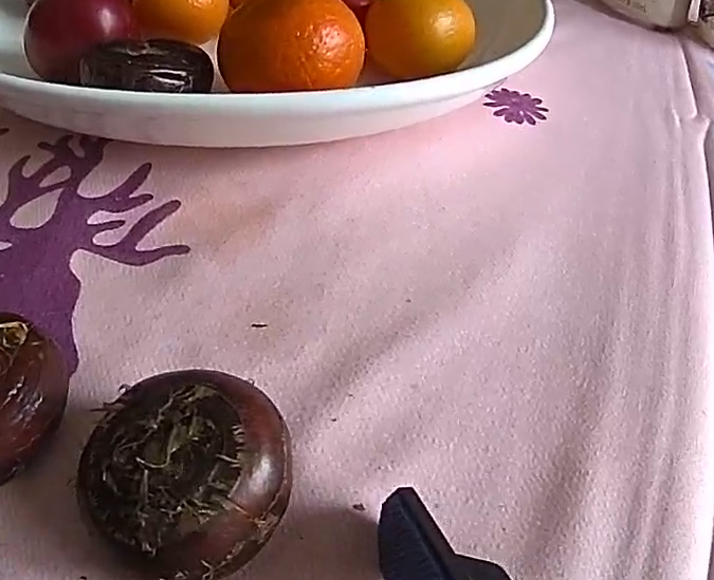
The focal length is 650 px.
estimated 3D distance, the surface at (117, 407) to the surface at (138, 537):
3 centimeters
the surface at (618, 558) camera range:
12 centimeters
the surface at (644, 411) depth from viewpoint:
15 centimeters
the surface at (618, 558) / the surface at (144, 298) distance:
13 centimeters
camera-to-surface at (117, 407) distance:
12 centimeters
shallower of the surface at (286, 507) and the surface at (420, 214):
the surface at (286, 507)
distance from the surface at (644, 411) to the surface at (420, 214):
8 centimeters
